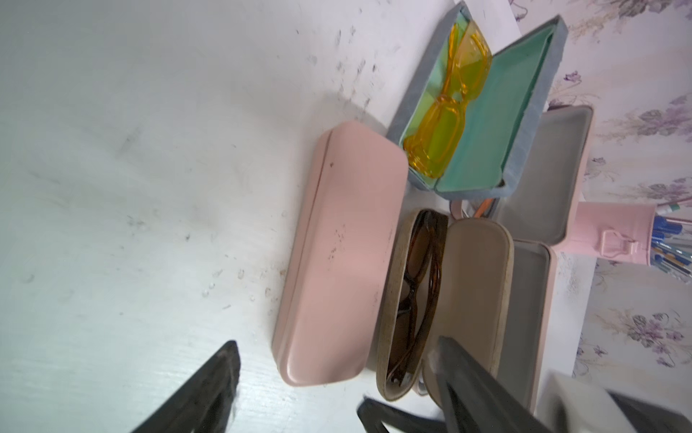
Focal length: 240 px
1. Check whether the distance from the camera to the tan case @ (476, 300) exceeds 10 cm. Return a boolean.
True
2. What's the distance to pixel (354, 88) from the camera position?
19.5 cm
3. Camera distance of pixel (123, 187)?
12.4 cm
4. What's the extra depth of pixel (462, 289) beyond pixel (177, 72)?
8.2 cm
